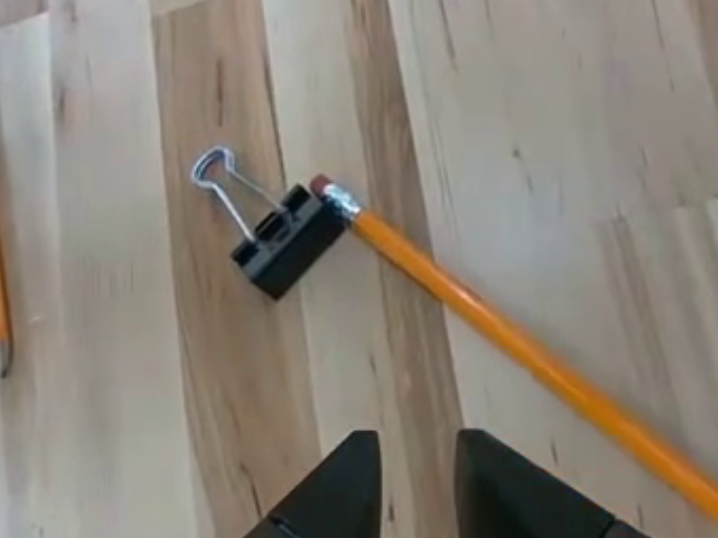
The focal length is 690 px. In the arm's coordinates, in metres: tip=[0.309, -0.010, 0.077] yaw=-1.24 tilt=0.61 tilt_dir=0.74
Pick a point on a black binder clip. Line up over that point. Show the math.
Black binder clip: pixel (269, 228)
Going straight down, the gripper lands at: (490, 478)
Error right in the picture ≈ -0.067 m
Error up in the picture ≈ 0.079 m
Picture right, in the arm's axes = (cos(yaw), sin(yaw)) = (cos(-1.24), sin(-1.24)) = (0.325, -0.946)
Picture up, in the arm's axes = (-sin(yaw), cos(yaw)) = (0.946, 0.325)
Move = error right × picture right + error up × picture up = -0.067 × (0.325, -0.946) + 0.079 × (0.946, 0.325) = (0.053, 0.089) m
New position = tip + move = (0.309, -0.010) + (0.053, 0.089) = (0.362, 0.079) m
Length of the move = √(0.053² + 0.089²) = 0.104 m
Lined up already (within 0.02 m)? 0.104 ≥ 0.02, so no
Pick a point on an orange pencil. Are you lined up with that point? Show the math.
Orange pencil: pixel (575, 393)
Going straight down, the gripper lands at: (490, 478)
Error right in the picture ≈ 0.025 m
Error up in the picture ≈ 0.023 m
Picture right, in the arm's axes = (cos(yaw), sin(yaw)) = (cos(-1.24), sin(-1.24)) = (0.325, -0.946)
Picture up, in the arm's axes = (-sin(yaw), cos(yaw)) = (0.946, 0.325)
Move = error right × picture right + error up × picture up = 0.025 × (0.325, -0.946) + 0.023 × (0.946, 0.325) = (0.030, -0.016) m
New position = tip + move = (0.309, -0.010) + (0.030, -0.016) = (0.339, -0.026) m
Length of the move = √(0.030² + (-0.016)²) = 0.034 m
Lined up (within 0.02 m)? 0.034 ≥ 0.02, so no
